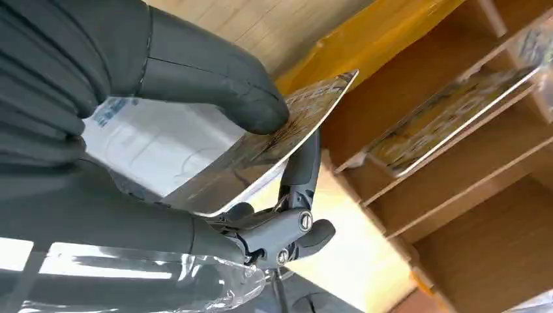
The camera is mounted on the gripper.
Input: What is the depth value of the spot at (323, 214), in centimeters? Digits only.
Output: 30.5
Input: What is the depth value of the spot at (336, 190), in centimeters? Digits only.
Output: 28.6
